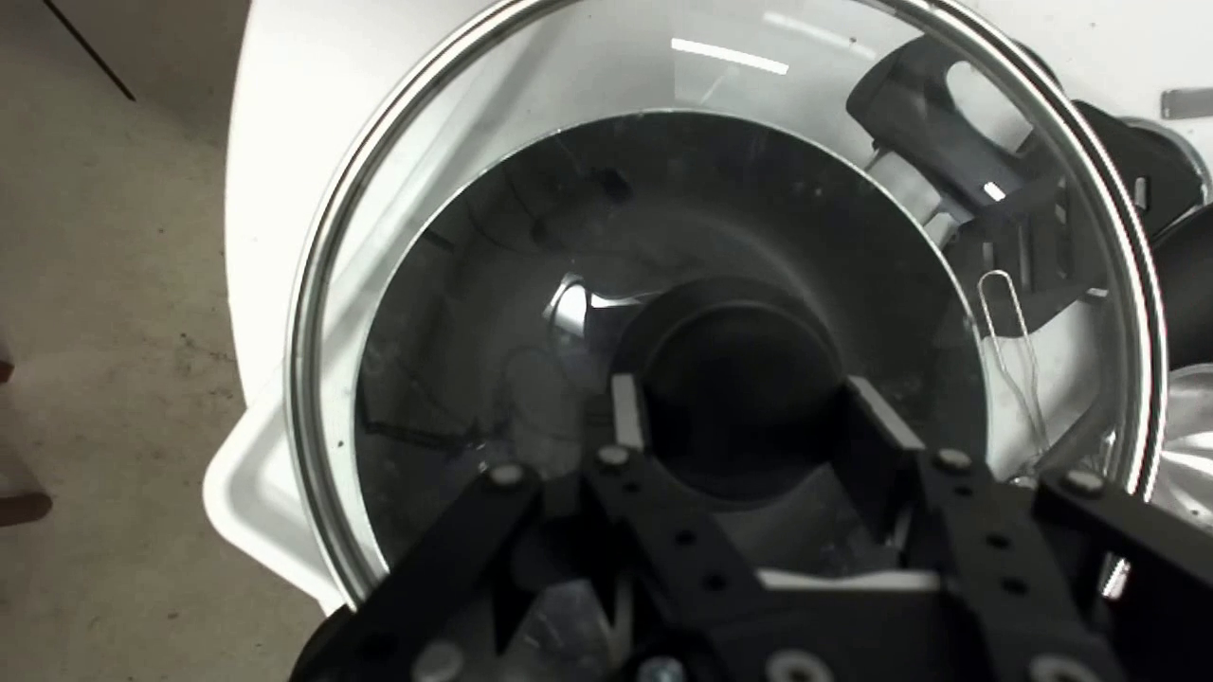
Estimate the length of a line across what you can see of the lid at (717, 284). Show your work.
True size ~ 24.1 cm
Opposite edges: (295, 310), (1144, 258)
Size in the image = sqrt((1144 - 295)**2 + (310 - 258)**2) = 851 px
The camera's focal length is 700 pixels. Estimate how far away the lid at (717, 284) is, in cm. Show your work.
Depth = focal length * true size / size in the image = 700 * 24.1 / 851 = 19.8 cm
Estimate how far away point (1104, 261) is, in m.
0.196
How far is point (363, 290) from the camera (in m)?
0.347
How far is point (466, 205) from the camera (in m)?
0.207
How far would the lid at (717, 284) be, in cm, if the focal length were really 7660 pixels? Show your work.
Depth = focal length * true size / size in the image = 7660 * 24.1 / 851 = 216.9 cm
